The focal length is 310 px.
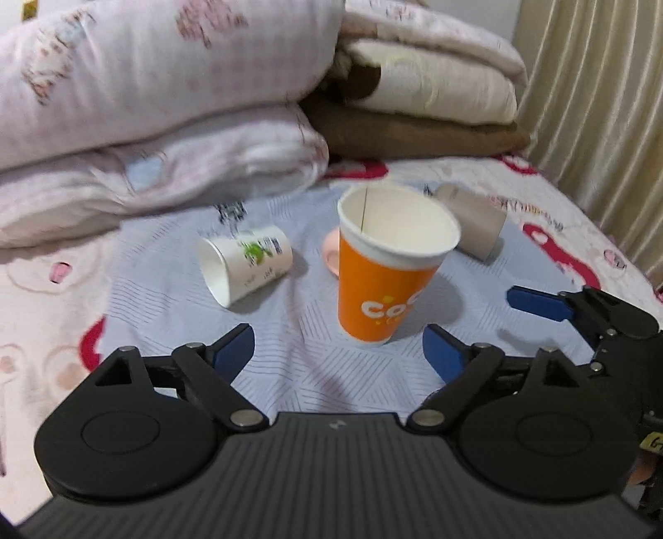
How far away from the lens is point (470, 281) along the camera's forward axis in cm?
37.7

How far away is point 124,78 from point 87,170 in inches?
5.32

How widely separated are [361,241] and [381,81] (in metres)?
0.43

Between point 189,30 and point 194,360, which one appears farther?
point 189,30

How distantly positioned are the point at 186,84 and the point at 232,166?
0.432ft

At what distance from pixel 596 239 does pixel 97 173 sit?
1011 millimetres

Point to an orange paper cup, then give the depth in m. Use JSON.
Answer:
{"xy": [385, 274], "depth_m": 0.207}

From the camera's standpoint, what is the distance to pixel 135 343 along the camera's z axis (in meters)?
0.25

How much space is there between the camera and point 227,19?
0.26m

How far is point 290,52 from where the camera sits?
331 mm

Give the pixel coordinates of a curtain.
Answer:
(601, 104)

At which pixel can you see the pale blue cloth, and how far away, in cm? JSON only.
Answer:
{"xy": [290, 365], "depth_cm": 26.5}

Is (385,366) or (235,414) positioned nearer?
(235,414)

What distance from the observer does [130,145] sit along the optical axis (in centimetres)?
34.3

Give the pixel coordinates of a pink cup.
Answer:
(330,255)

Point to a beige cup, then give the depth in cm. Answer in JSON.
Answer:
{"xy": [473, 228], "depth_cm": 37.8}

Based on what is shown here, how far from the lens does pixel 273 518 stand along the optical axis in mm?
35

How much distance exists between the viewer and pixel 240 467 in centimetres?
4.6

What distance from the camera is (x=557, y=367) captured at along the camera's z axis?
7.3 centimetres

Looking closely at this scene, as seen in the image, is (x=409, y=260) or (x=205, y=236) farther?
(x=205, y=236)

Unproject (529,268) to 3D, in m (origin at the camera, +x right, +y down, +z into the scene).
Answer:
(0.302, 0.013, 0.414)

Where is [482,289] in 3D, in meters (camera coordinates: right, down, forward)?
(0.192, 0.039, 0.370)
